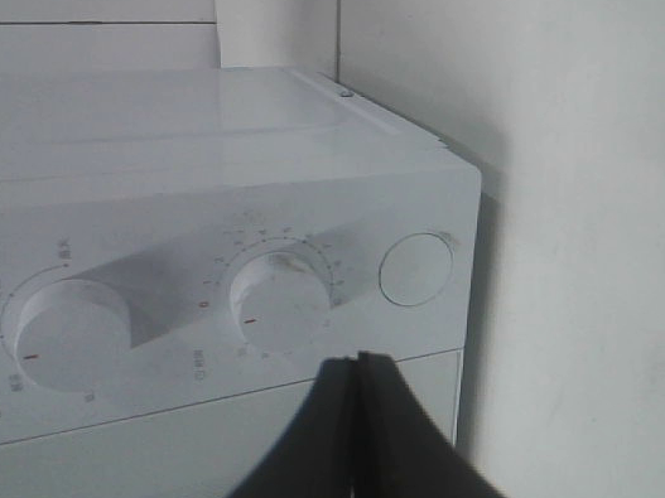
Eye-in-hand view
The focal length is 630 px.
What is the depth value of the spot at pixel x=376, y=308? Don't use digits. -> Eleven inches
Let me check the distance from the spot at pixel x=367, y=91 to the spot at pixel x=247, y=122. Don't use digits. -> Five inches
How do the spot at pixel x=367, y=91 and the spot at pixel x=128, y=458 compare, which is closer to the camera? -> The spot at pixel x=128, y=458
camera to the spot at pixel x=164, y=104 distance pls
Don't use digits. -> Fifteen inches
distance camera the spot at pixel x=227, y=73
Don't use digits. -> Nineteen inches
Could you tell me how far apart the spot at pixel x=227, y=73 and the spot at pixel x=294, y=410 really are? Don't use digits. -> Eleven inches
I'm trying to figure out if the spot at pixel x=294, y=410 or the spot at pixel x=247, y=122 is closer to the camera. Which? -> The spot at pixel x=294, y=410
